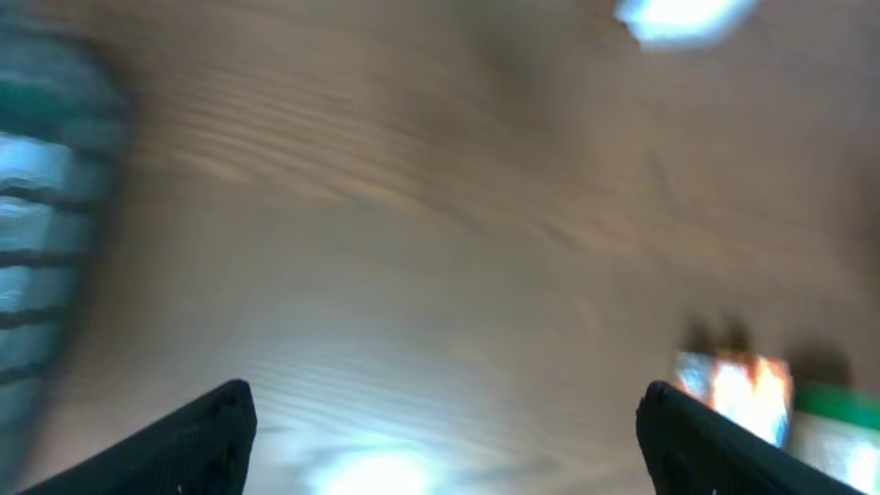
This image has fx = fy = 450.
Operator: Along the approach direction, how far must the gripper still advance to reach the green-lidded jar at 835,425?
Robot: The green-lidded jar at 835,425: 18.8 centimetres.
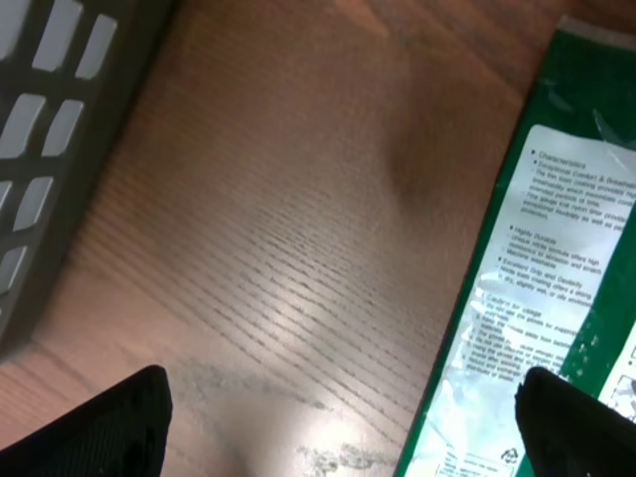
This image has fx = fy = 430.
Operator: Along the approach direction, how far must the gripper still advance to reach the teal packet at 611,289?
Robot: The teal packet at 611,289: 8.8 centimetres.
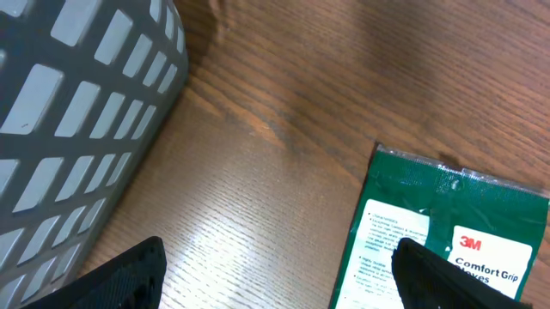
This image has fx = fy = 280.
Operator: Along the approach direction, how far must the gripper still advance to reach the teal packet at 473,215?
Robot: The teal packet at 473,215: 10.2 centimetres.
